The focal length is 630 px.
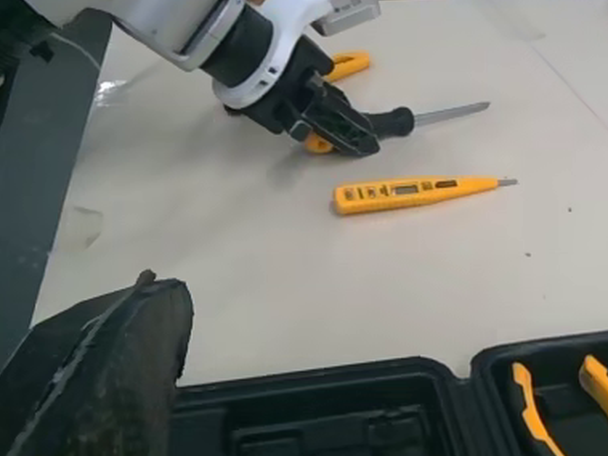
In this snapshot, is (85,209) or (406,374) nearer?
(406,374)

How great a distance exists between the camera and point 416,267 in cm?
36.1

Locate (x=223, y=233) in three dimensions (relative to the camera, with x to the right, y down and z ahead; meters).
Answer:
(-0.048, 0.004, 0.389)

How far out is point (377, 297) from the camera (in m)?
0.344

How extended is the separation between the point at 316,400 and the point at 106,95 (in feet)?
1.198

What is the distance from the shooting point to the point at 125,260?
37.6 cm

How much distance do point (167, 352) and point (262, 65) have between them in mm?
312

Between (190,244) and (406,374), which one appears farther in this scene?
(190,244)

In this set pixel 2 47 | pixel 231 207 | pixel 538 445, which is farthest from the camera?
pixel 231 207

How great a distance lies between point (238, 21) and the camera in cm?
36.5

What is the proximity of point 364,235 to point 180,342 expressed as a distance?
0.291 metres

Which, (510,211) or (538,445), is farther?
(510,211)

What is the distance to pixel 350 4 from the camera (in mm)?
396

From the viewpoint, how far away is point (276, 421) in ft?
0.875

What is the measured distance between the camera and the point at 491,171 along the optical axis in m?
0.431

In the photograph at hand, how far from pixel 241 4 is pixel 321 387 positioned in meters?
0.219

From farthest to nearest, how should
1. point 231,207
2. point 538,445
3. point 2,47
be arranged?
point 231,207 → point 2,47 → point 538,445

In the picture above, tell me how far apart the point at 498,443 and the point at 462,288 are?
124 mm

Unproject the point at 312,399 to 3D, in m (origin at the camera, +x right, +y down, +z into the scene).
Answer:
(0.004, 0.072, 0.266)

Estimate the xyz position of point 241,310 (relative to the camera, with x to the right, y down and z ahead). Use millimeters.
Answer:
(-33, 44, 342)

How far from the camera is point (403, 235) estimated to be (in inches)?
15.06

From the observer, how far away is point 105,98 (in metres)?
0.531

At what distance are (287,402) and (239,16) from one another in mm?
220
